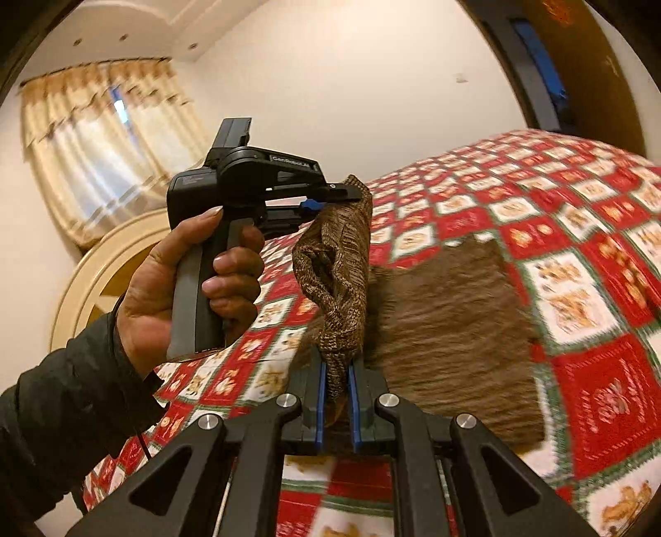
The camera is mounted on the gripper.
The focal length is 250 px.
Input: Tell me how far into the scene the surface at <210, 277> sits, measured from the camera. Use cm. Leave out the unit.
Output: 15.0
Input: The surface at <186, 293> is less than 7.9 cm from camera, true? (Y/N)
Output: N
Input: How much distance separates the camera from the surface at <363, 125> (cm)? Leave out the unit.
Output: 173.8
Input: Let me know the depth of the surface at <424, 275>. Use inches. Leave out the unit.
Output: 11.6
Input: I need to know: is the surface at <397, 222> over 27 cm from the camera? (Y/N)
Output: Y
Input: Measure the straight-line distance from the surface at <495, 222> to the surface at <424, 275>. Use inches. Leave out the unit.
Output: 6.7
